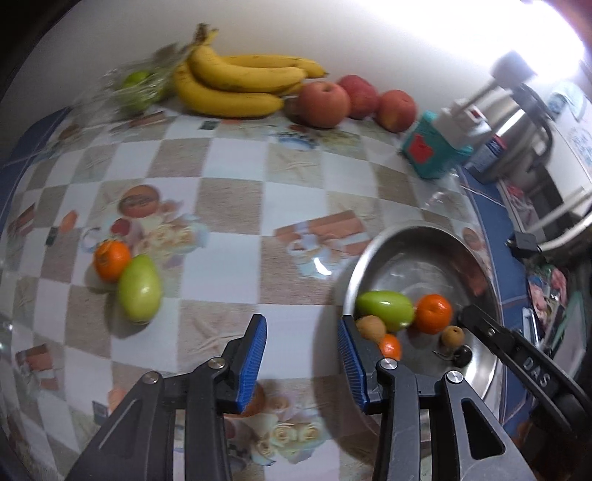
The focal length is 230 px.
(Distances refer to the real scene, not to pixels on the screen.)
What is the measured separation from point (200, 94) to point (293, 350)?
1.049 feet

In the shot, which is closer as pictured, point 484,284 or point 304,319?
point 304,319

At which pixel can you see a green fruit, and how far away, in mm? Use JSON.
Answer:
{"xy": [140, 288], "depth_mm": 133}

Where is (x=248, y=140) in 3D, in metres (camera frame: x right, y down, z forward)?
(-0.062, -0.145, 0.241)

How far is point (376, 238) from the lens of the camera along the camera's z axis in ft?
0.638

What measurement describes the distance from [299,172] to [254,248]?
0.104 meters

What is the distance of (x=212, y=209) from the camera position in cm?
20.2

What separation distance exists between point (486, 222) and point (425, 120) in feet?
0.758

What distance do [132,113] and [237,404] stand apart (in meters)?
0.386

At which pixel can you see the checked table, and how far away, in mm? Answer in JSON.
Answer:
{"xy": [229, 199], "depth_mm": 210}

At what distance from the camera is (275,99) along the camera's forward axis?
24.6 centimetres

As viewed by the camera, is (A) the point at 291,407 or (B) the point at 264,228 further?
(B) the point at 264,228

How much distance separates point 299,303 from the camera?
192 mm

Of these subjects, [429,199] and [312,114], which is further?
[429,199]

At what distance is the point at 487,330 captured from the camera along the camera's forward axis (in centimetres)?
11.9

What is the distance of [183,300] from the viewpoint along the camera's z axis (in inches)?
6.68

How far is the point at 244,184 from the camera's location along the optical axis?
8.62 inches

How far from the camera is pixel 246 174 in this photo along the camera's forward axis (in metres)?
0.223

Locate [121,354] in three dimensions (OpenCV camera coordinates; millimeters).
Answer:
(-152, 80, 138)

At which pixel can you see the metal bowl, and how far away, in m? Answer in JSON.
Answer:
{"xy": [477, 374], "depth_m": 0.191}
